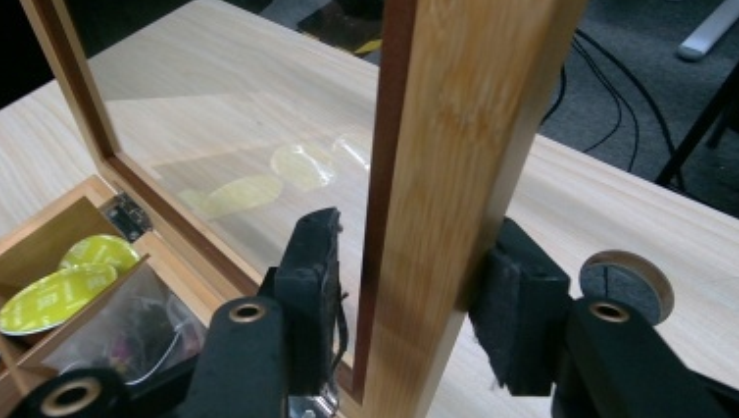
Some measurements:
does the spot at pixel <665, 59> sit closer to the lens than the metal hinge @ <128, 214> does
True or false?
false
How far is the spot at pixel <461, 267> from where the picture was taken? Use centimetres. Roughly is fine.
approximately 7 centimetres
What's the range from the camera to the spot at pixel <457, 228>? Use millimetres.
approximately 64 millimetres
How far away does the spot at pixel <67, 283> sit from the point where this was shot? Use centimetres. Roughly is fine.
approximately 22 centimetres
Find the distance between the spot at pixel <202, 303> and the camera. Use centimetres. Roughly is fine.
approximately 19 centimetres
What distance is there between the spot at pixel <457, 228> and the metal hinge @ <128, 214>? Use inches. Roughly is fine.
approximately 9 inches
